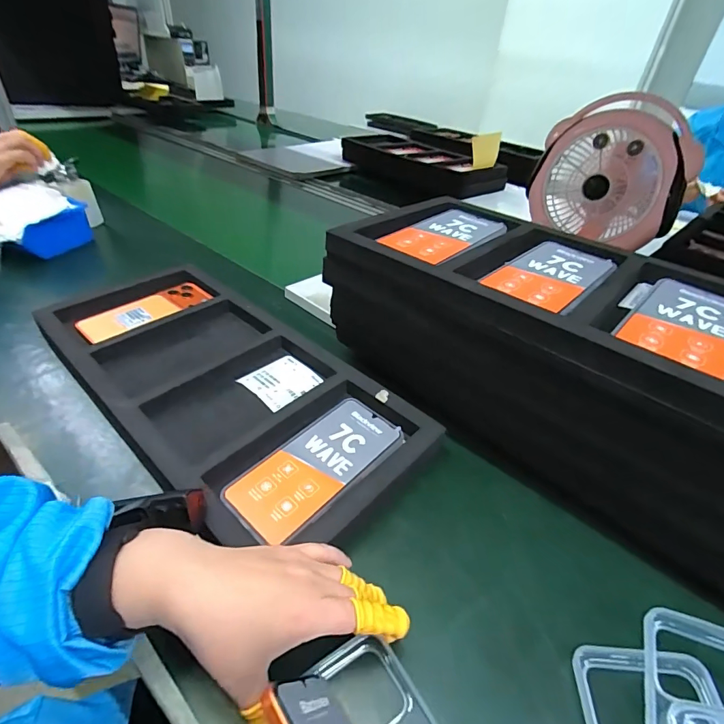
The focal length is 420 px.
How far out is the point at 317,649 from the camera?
0.898ft

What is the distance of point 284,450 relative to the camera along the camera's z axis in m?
0.391

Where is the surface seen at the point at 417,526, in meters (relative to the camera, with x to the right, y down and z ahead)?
(0.047, 0.140, 0.355)

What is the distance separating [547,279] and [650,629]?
0.277 m

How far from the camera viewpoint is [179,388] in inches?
17.49

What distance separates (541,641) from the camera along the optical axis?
0.296 metres

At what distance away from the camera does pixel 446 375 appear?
0.423 metres

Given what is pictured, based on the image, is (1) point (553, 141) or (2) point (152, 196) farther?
(2) point (152, 196)

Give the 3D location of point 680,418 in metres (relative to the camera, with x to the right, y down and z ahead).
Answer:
(0.210, 0.038, 0.275)

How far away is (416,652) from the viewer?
286 millimetres

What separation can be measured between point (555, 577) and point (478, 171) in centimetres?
107.7

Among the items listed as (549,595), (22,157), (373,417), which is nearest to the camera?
(549,595)

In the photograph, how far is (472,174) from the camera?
111.2cm

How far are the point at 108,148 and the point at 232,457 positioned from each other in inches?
57.64

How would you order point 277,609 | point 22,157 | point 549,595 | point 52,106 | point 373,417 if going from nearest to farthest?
point 277,609 → point 549,595 → point 373,417 → point 22,157 → point 52,106

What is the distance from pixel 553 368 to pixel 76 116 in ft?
6.376

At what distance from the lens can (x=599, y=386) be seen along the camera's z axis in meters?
0.302

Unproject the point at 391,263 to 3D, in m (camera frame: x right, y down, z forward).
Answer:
(0.027, -0.089, 0.375)

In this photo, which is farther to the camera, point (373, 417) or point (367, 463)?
point (373, 417)

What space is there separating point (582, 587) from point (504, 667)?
0.091 m

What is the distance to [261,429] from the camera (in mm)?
407

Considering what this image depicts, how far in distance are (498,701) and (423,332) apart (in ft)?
0.939

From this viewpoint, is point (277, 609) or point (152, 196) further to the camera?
point (152, 196)
